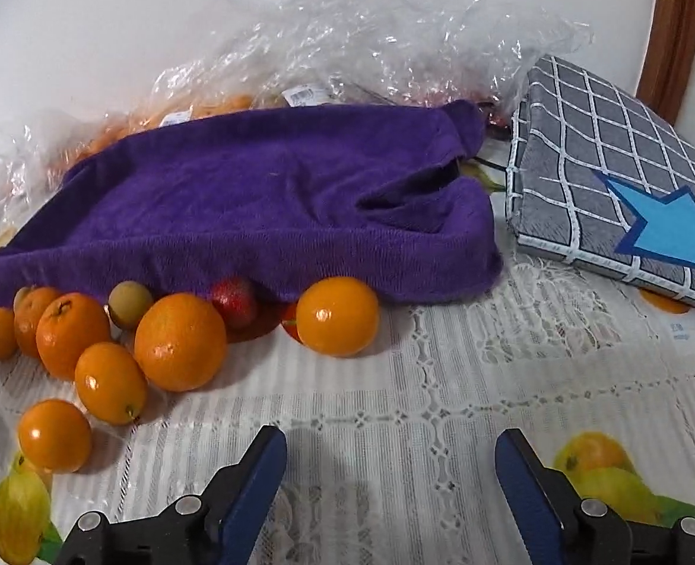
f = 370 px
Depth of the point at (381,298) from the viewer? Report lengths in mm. 159
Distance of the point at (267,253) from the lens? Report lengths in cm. 15.3
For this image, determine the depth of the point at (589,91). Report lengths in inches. 11.3
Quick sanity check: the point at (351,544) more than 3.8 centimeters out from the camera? Yes
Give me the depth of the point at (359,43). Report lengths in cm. 34.6
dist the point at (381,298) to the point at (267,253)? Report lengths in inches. 2.1
